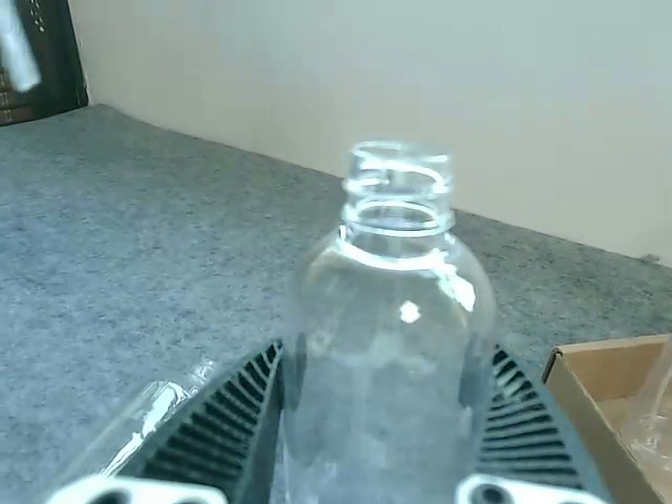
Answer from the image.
If I'm looking through this camera, how far away is the spot at <82, 280>?
Answer: 33.6 cm from the camera.
i need the depth for the spot at <51, 168>
Answer: Roughly 49.8 cm.
how much behind the spot at <205, 468> is the spot at <186, 41>
Answer: The spot at <186, 41> is 47.0 cm farther back.
What depth does the camera see the spot at <282, 146> at?
Answer: Maybe 54.8 cm.
Give me the range from the camera to the spot at <552, 230>.
Answer: Roughly 43.8 cm.
